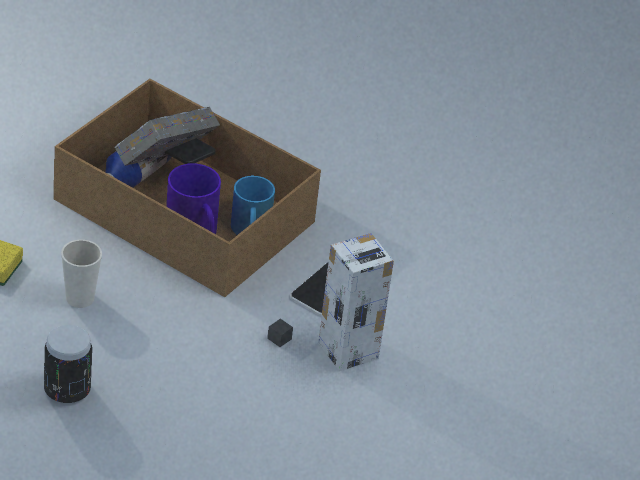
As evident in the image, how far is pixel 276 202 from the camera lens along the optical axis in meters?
4.100

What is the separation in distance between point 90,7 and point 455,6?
2.379ft

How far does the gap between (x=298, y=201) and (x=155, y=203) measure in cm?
25.5

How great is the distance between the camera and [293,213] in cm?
398.3

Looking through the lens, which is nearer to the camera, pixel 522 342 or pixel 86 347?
pixel 86 347

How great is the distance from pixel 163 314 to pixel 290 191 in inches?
14.14

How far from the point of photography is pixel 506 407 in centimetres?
377.3

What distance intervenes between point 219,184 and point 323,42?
62.5 centimetres

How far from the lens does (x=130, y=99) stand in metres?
4.111

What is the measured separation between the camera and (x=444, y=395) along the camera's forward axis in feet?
12.404

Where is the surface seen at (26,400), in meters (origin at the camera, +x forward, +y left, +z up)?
(3.683, 0.467, -0.256)

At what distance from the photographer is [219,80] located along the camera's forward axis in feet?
14.286

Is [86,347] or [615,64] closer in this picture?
[86,347]

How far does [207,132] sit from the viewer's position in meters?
4.080

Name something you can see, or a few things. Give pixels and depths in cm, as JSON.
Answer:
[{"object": "box", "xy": [355, 301], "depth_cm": 370.3}]

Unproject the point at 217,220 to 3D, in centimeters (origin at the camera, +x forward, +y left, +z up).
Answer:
(400.8, 17.8, 3.4)

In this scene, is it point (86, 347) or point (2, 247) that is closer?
point (86, 347)

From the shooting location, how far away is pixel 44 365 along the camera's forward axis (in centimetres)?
366.4
